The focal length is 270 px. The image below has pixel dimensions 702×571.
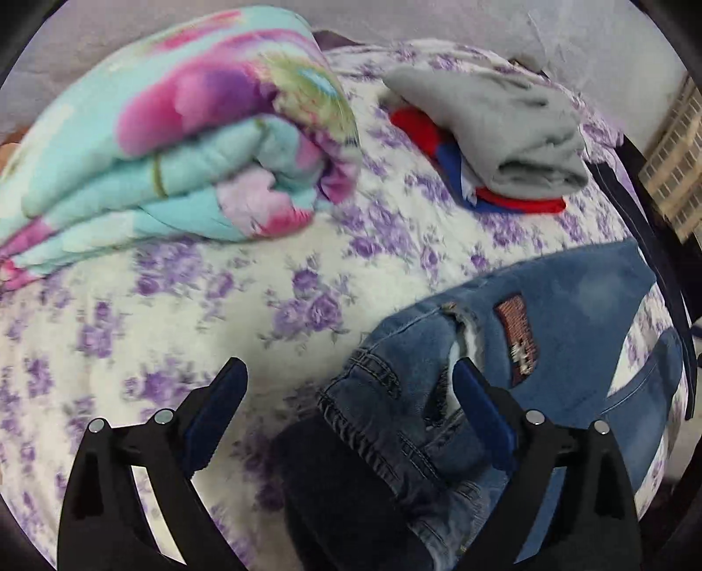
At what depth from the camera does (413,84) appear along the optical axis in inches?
9.48

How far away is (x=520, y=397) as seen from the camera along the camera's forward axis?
13.5cm

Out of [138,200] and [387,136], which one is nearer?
[138,200]

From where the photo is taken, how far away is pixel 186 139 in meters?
0.12

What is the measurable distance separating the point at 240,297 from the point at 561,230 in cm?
37.5

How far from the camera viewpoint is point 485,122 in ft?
0.59

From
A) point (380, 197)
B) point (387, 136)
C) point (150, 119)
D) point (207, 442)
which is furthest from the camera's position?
point (387, 136)

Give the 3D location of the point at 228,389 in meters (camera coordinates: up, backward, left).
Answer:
(-0.039, -0.093, 0.047)

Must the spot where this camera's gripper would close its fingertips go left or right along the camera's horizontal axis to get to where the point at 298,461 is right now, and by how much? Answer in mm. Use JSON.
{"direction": "left", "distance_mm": 26}

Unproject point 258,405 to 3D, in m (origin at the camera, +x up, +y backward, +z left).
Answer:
(-0.063, -0.131, 0.049)

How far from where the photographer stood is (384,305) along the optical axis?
17.0 cm

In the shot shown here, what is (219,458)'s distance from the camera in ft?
0.37

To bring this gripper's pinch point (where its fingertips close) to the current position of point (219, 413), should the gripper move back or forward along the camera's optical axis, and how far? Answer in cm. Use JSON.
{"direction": "back", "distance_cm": 4.8}

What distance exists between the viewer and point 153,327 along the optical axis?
0.454 ft

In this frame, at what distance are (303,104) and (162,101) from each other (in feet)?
0.28

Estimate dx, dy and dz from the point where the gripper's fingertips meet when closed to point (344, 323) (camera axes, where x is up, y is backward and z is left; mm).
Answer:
(14, -29, 3)

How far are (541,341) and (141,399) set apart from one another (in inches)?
10.46

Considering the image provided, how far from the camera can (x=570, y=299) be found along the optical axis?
177 mm

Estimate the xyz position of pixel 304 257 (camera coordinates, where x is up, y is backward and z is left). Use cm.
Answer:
(2.1, -17.8, 3.0)

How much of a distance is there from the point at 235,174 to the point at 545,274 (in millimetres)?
249

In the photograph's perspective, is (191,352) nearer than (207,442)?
No

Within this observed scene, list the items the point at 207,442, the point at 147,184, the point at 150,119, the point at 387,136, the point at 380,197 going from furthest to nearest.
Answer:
the point at 387,136, the point at 380,197, the point at 147,184, the point at 150,119, the point at 207,442

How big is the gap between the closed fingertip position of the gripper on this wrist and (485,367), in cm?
8.0

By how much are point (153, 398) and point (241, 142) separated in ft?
0.52

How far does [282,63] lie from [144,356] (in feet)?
0.67

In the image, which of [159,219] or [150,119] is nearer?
[150,119]

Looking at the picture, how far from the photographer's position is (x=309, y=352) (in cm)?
15.0
